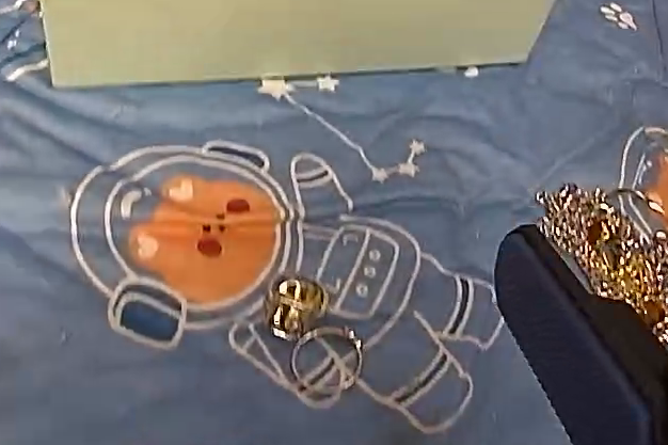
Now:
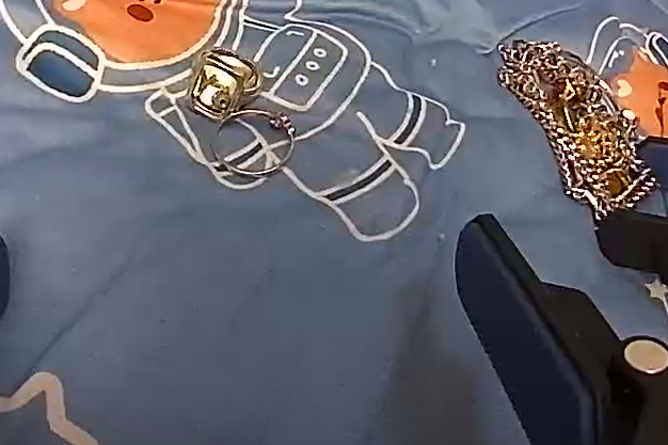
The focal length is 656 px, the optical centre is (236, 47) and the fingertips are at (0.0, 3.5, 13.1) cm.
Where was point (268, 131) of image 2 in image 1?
[338, 344]
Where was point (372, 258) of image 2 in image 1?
out of view
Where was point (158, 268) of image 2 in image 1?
out of view
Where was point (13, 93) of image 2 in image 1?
[113, 350]
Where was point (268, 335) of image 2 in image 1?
out of view
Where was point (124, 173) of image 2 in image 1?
[223, 409]
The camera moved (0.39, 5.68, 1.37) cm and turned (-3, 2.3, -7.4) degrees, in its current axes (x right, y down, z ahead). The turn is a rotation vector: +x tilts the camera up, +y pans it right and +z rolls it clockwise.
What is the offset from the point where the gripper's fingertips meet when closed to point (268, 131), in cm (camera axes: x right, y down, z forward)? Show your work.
Match in image 1: (338, 344)
Lens distortion: too large to triangulate
Depth by eye ≈ 15.8 cm
Right of the camera = (x - centre x) × depth / focal length = (268 - 236) × 15.8 / 656 = 0.8 cm
Down from the camera = (y - centre y) × depth / focal length = (131 - 47) × 15.8 / 656 = 2.0 cm
From the fingertips = (right, down, depth) - fingertips = (0.8, 2.0, 15.8) - (0.0, 3.5, 13.1) = (0.8, -1.5, 2.7) cm
Between the fingers? no
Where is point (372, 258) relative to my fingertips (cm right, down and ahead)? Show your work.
Match in image 1: out of view, so can't triangulate
Depth by eye ≈ 13.8 cm
Right of the camera ≈ 3.0 cm
Down from the camera ≈ 4.7 cm
From the fingertips = (right, down, depth) - fingertips = (3.0, 4.7, 13.8) - (0.0, 3.5, 13.1) = (3.0, 1.2, 0.7) cm
Between the fingers? maybe
